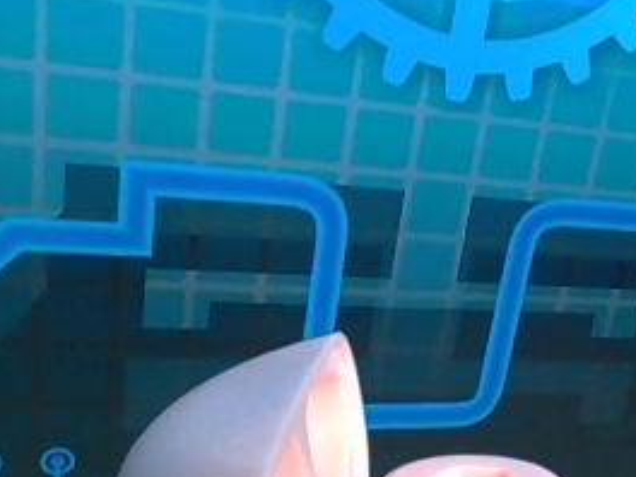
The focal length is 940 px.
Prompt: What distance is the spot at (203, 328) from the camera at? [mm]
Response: 522

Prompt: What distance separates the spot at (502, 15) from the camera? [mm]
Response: 502

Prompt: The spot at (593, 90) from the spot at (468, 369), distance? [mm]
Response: 182

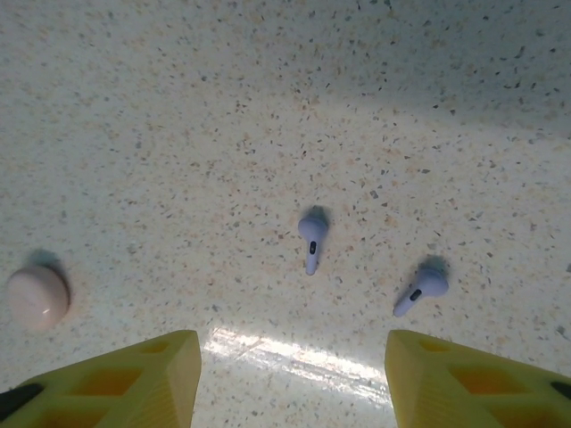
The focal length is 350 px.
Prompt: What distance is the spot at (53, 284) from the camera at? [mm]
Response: 253

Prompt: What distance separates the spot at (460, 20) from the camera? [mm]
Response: 165

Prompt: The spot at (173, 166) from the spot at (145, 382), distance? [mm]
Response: 177

